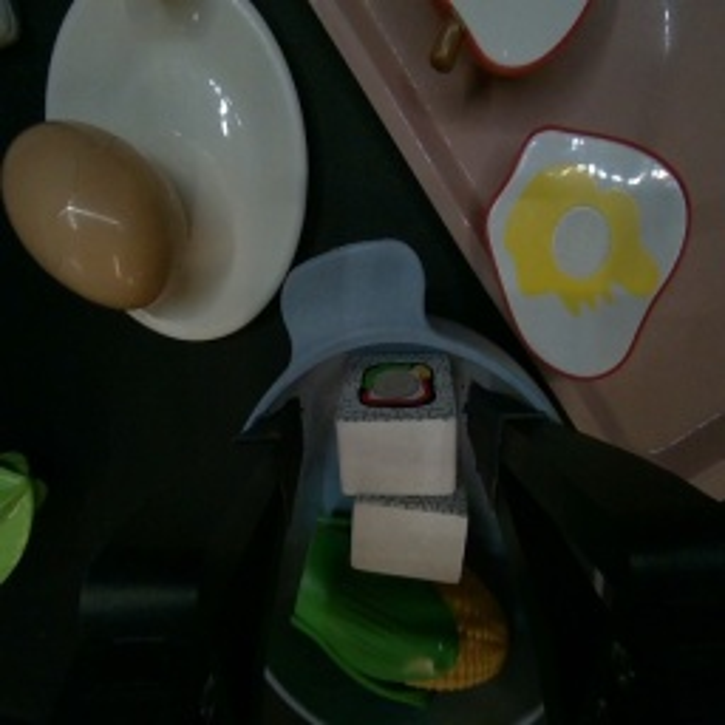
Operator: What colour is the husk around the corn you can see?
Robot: Green
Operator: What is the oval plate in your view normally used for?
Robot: Serving or holding food
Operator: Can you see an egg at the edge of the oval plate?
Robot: Yes, there is an egg at the edge of the oval plate.
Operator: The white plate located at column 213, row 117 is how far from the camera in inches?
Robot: 6.7 inches
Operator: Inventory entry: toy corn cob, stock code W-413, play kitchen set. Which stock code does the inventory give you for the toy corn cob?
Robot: The stock code for the toy corn cob is W-413.
